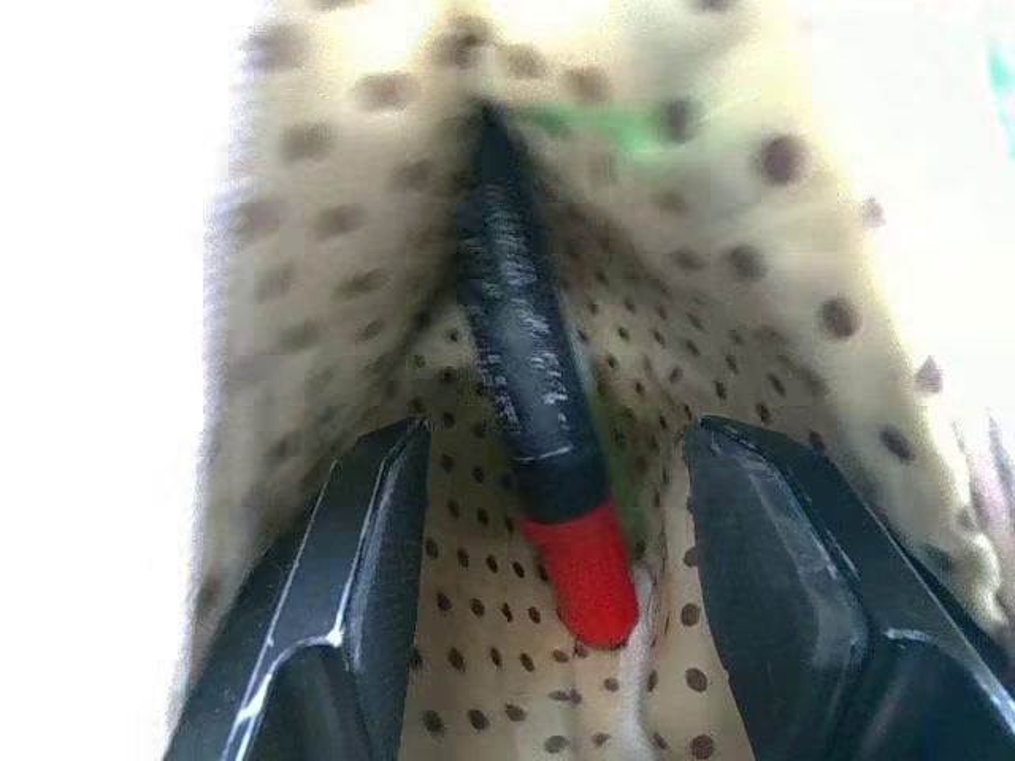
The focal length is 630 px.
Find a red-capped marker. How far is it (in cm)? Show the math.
Position in the image: (532, 405)
Edges: (493, 393), (577, 371)
Size in pixels = sqrt((577 - 493)^2 + (393 - 371)^2) = 87 px
Actual size: about 1.4 cm
Depth = focal length * actual size / size in pixels = 630 * 1.4 / 87 = 10.1 cm
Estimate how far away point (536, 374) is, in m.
0.097
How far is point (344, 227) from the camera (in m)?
0.069
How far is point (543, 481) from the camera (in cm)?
10.3
